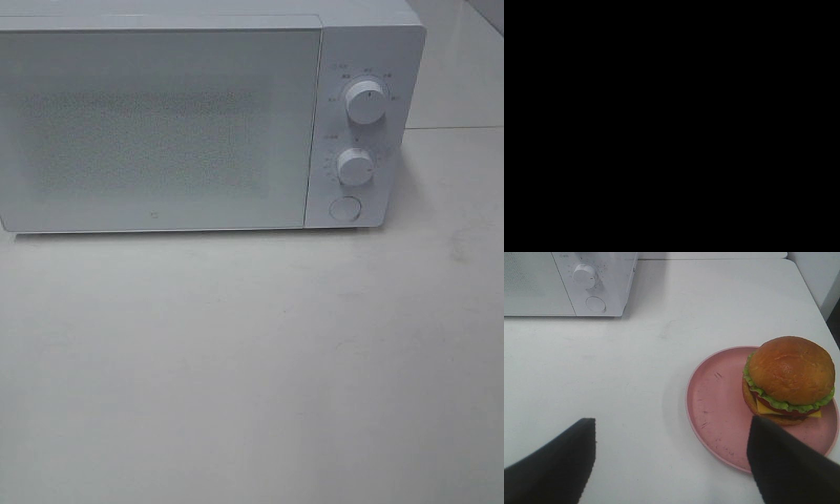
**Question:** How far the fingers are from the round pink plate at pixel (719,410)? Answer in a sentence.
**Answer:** It measures 28.5 cm.

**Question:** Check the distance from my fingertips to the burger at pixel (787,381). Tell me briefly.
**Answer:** Around 23.9 cm to the burger at pixel (787,381).

